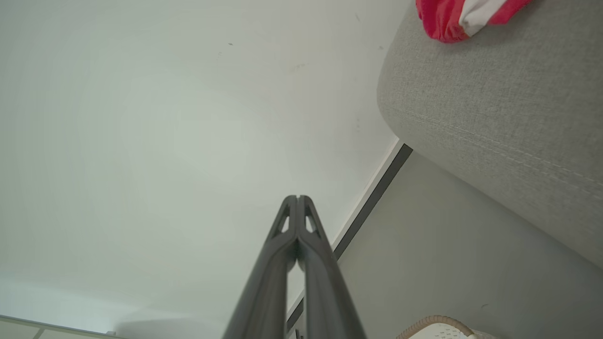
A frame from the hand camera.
Of the two, point column 532, row 79 and point column 297, row 42, which is closest to the camera? -> point column 532, row 79
What distance separates point column 91, row 108 from the seat at pixel column 499, row 103? I need it in millimeters. -> 785 mm
How much more distant than the clothing at pixel column 463, row 17 is point column 235, row 113? I need it in millimeters. -> 429 mm
does the seat at pixel column 499, row 103 exceed 100 mm in distance from the camera
(Y/N) -> Y
Is point column 91, row 108 more than 300 mm from where the picture was taken? (Y/N) -> Y
